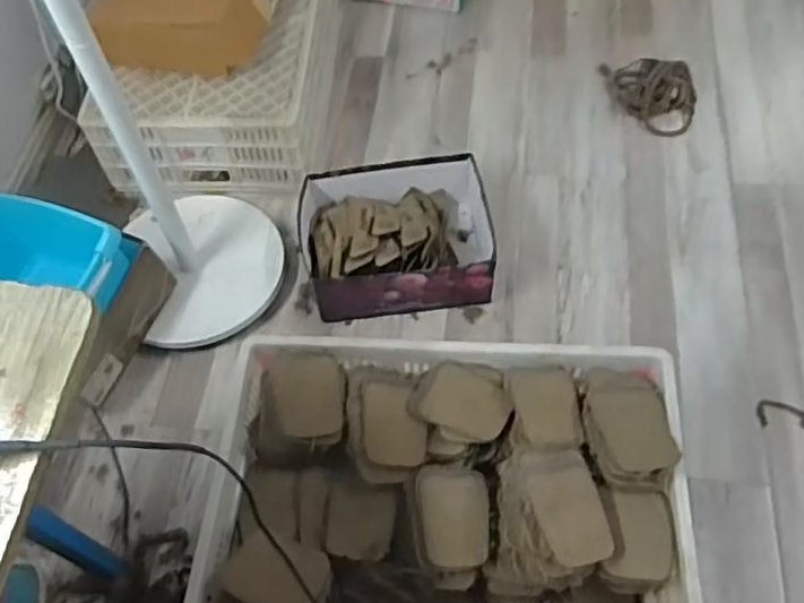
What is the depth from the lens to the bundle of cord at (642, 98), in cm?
145.9
